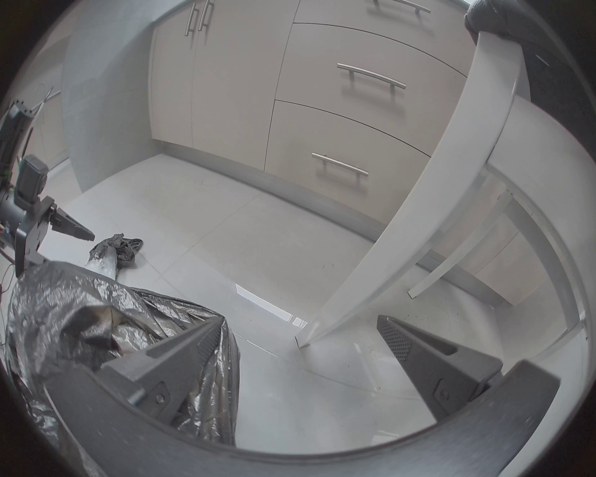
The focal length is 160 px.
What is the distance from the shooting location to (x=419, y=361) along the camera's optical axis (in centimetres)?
4.9

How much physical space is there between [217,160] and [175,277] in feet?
1.80

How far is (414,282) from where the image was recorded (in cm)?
46.4

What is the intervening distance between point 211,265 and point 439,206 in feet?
1.34

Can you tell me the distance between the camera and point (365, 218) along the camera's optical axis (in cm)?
52.2

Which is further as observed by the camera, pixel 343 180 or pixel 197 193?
pixel 197 193

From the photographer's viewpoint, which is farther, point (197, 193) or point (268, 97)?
point (197, 193)

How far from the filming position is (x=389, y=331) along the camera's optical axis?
75 mm

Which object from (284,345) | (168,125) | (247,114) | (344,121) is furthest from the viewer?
(168,125)

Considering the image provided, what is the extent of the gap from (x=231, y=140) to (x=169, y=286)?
485 mm

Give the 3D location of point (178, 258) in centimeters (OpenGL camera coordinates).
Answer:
(-29.8, -4.7, -33.8)

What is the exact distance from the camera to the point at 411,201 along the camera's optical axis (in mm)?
79

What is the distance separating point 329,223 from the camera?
0.57 m

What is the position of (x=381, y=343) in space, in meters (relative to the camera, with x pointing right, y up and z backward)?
(0.192, -0.241, -0.308)

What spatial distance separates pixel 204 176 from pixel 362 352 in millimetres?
823

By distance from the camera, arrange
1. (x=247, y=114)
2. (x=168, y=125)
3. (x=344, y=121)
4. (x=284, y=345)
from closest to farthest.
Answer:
1. (x=284, y=345)
2. (x=344, y=121)
3. (x=247, y=114)
4. (x=168, y=125)

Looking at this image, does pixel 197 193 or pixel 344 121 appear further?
pixel 197 193

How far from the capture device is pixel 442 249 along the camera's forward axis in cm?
40.4

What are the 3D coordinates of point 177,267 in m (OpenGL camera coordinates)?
(-0.287, -0.067, -0.321)

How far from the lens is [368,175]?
38.8cm

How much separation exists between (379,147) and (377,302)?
1.315ft

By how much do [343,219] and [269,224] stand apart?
0.26 m

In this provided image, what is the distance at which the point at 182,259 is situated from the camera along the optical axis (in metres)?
0.34
